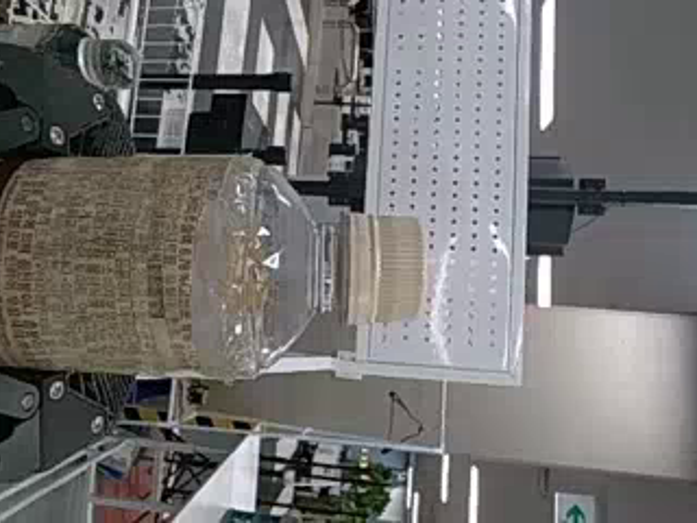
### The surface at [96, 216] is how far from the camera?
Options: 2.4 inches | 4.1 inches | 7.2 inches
4.1 inches

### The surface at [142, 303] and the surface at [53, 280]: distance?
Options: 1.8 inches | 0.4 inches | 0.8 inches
0.8 inches

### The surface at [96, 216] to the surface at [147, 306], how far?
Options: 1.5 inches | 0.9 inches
0.9 inches

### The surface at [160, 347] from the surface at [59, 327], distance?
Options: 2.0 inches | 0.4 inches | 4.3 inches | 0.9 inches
0.9 inches

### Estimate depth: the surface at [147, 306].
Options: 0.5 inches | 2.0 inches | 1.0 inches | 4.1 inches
4.1 inches

